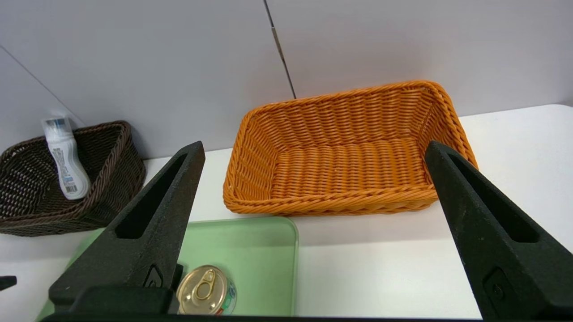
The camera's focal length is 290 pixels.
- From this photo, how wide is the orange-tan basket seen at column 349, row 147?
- Maybe 7.2 in.
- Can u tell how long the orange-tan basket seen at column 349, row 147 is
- I'd put the orange-tan basket seen at column 349, row 147 at 11.9 in.
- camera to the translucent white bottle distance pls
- Approximately 20.3 in.
